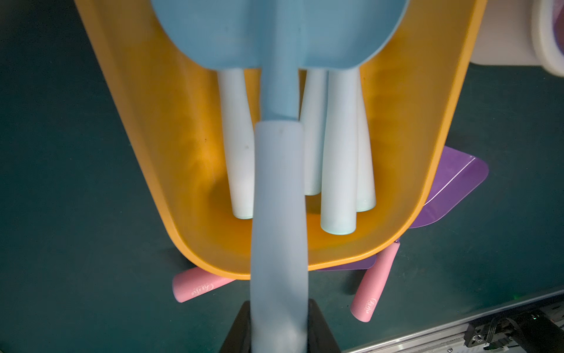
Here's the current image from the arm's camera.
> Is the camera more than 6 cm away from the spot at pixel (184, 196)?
yes
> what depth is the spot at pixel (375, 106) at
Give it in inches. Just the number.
6.2
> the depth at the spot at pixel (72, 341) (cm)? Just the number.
23.6
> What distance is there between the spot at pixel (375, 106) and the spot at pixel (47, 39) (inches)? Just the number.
8.8
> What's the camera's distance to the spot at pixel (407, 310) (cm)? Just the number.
31.7
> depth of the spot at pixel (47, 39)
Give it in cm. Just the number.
12.1
